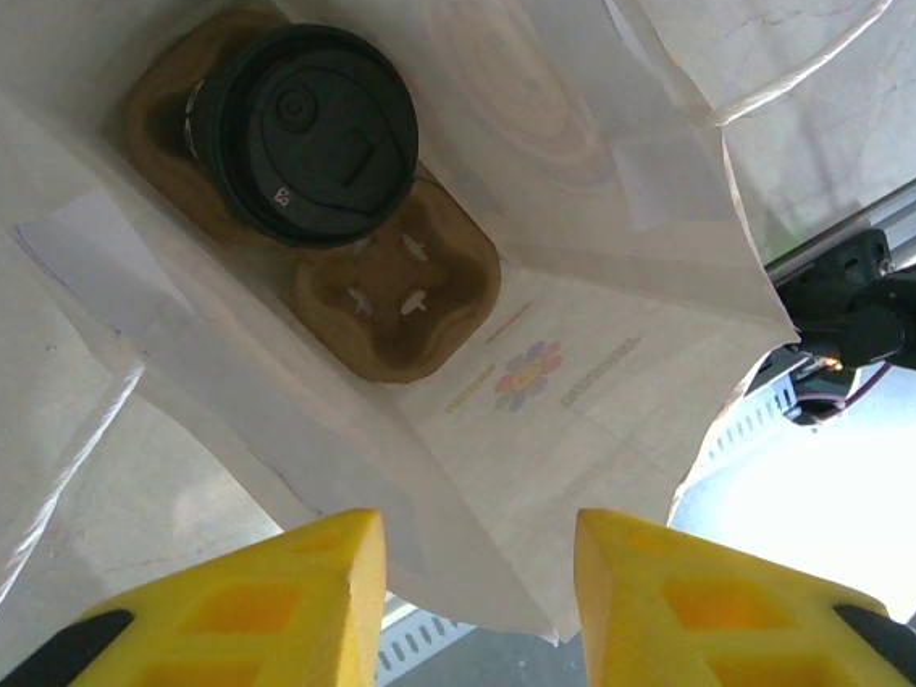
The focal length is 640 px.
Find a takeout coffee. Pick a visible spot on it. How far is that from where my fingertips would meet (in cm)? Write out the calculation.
Where the fingertips would meet: at (479, 541), depth ≈ 9.3 cm
Takeout coffee: at (302, 134), depth ≈ 24.0 cm
Ahead = object depth - fingertip depth = 24.0 - 9.3 = 14.7 cm
Right of the fingertips ≈ -6.6 cm
Down from the fingertips ≈ -9.8 cm
Distance = sqrt(ahead^2 + right^2 + down^2) = sqrt(14.7^2 + (-6.6)^2 + (-9.8)^2) = 18.9 cm
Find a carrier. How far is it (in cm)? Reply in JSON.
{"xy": [394, 291], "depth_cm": 40.3}
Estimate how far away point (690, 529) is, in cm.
52.4
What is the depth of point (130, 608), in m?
0.06
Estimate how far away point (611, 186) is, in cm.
22.4
